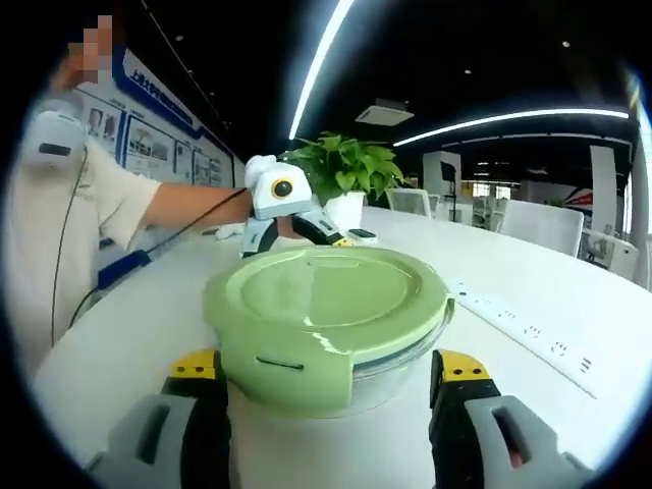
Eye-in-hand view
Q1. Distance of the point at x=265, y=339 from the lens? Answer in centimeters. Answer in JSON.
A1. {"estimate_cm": 7.4}

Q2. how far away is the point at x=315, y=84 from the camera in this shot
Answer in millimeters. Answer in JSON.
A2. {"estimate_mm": 2718}

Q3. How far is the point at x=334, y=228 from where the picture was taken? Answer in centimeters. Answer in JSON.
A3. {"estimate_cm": 27.6}

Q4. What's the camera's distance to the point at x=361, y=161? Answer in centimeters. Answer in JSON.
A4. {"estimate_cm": 52.1}

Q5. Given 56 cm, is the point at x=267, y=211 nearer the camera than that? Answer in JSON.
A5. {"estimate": true}

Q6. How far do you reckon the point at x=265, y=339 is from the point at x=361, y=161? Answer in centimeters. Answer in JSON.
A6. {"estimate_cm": 52.9}

